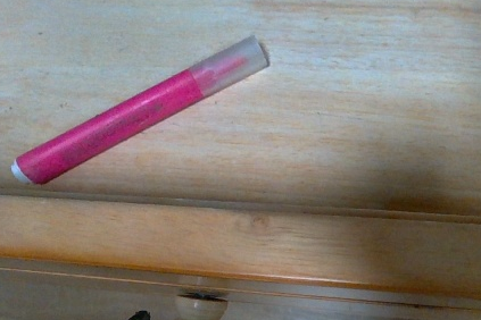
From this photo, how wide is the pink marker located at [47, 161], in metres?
0.015 m.
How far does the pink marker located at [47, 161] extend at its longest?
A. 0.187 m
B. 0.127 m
B.
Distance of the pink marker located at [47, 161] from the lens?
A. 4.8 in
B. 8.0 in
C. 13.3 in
B.
